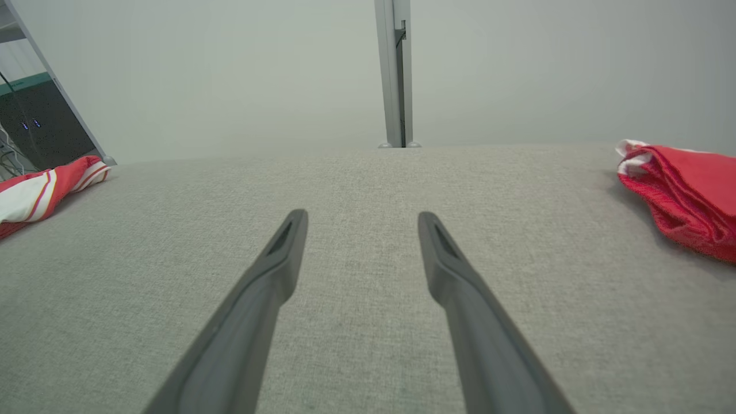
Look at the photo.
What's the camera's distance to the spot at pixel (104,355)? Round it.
approximately 0.18 meters
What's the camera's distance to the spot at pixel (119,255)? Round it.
approximately 0.26 meters
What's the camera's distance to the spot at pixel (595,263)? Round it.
approximately 0.19 meters
